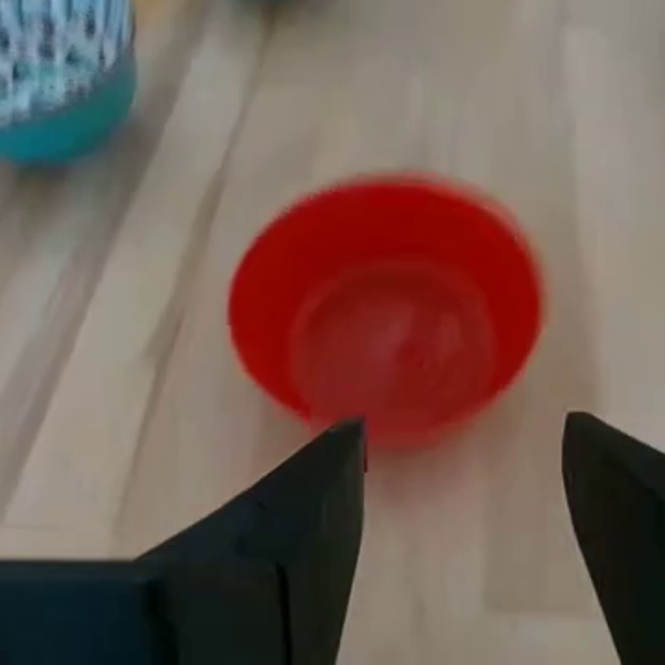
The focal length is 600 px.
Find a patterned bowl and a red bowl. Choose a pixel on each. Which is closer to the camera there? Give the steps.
Patterned bowl: pixel (12, 67), depth ≈ 33.6 cm
Red bowl: pixel (385, 313), depth ≈ 26.4 cm
Compare the depths: 26.4 < 33.6
Closer: red bowl
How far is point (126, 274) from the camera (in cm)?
29.0
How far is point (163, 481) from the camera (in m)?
0.235
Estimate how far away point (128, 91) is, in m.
0.316
